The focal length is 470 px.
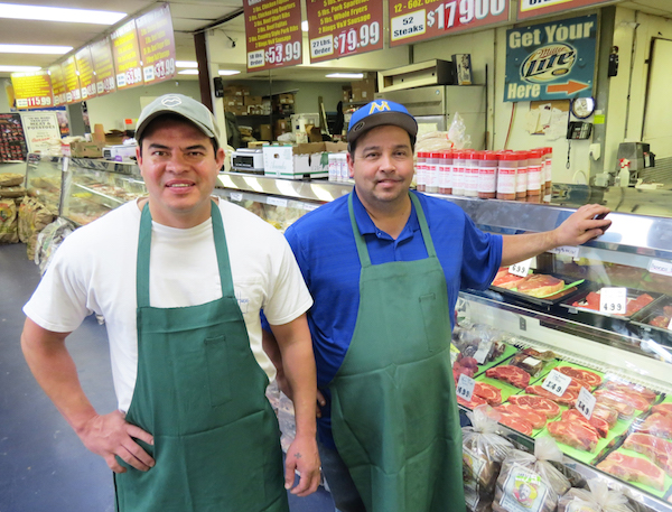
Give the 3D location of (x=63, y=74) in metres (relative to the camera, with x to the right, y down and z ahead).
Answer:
(-5.58, -3.71, 9.66)

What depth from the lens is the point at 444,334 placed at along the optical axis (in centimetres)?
179

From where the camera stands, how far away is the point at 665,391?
223 centimetres

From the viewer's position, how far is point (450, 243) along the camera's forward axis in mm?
1803

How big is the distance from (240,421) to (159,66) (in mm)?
5778

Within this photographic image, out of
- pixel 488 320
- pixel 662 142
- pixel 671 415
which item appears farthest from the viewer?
pixel 662 142

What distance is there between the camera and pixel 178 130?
1457mm

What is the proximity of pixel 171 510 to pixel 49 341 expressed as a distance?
26.3 inches

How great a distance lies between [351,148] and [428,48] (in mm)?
6794

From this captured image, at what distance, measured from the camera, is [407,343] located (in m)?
1.70

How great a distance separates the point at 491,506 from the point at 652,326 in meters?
1.06

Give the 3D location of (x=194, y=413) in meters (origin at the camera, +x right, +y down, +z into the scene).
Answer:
(-0.44, 0.49, 1.47)

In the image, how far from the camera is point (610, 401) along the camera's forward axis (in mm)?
2248

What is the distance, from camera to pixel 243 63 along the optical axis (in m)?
7.93

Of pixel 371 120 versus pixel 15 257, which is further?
pixel 15 257

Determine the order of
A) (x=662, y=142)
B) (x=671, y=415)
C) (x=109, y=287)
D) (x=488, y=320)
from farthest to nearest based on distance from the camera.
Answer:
1. (x=662, y=142)
2. (x=488, y=320)
3. (x=671, y=415)
4. (x=109, y=287)

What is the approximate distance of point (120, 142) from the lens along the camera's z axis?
8.16 m

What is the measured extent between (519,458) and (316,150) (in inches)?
91.6

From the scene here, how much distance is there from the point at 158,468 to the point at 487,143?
260 inches

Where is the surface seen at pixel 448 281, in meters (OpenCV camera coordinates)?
(0.43, 0.10, 1.79)

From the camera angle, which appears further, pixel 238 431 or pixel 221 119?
pixel 221 119

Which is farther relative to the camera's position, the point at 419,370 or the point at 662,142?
the point at 662,142

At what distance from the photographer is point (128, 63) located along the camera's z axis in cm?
687
